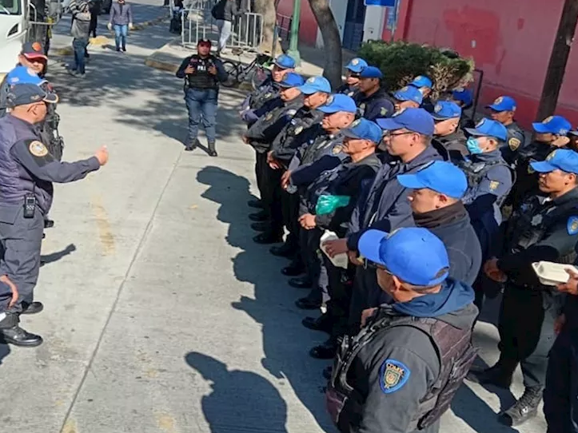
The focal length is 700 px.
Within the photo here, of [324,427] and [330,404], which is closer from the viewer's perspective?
[330,404]

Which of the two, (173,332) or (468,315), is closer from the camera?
(468,315)

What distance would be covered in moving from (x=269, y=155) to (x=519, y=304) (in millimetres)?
2987

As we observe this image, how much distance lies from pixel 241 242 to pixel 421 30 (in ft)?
46.2

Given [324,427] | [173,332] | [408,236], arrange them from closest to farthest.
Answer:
[408,236] → [324,427] → [173,332]

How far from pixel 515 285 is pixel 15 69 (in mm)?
4211

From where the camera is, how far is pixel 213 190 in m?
8.53

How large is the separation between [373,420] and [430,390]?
0.78ft

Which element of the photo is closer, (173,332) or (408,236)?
(408,236)

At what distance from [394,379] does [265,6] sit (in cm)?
1985

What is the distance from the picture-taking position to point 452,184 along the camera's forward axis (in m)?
3.33

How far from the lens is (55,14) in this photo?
12.1 metres

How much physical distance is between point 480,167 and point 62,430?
346 centimetres

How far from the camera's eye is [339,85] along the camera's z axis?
13931 mm

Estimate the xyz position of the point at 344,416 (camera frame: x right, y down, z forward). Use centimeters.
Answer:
(20, 74, 260)

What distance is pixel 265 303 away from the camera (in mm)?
5711

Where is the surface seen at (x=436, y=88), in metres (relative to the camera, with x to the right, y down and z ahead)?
(2.61, -2.27, 12.44)

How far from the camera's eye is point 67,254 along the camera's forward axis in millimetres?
6143

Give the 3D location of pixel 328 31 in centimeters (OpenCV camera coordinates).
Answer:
(80, -371, 1398)

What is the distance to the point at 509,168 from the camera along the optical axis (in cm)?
539

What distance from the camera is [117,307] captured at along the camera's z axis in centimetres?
526

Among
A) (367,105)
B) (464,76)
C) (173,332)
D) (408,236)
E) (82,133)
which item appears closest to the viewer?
(408,236)

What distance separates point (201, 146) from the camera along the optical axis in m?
10.6
